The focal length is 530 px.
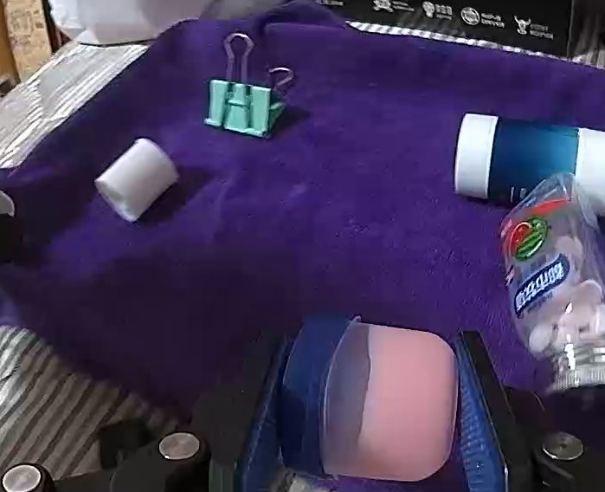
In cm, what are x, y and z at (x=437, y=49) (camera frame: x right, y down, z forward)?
(6.7, -10.0, 25.1)

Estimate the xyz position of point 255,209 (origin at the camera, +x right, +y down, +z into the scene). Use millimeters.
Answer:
(-22, -17, 247)

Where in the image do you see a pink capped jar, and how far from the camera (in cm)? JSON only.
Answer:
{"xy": [389, 405], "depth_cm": 9.8}

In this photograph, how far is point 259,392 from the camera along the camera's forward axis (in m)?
0.092

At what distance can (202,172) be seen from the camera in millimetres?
272

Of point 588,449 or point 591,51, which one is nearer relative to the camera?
point 588,449

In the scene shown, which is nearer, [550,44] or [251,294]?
[251,294]

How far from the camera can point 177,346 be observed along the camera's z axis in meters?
0.208

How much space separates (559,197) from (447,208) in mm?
61

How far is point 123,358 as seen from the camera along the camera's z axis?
0.187m

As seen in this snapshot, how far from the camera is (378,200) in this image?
0.769ft

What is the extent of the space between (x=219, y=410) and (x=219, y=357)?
116mm

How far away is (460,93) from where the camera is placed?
0.253 metres

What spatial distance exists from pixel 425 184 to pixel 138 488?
0.637 ft

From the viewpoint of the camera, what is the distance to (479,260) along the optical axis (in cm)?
20.2

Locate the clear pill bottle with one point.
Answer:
(563, 289)

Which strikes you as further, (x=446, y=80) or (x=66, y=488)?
(x=446, y=80)

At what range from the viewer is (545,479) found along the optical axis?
0.069 meters

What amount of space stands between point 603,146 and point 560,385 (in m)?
0.099
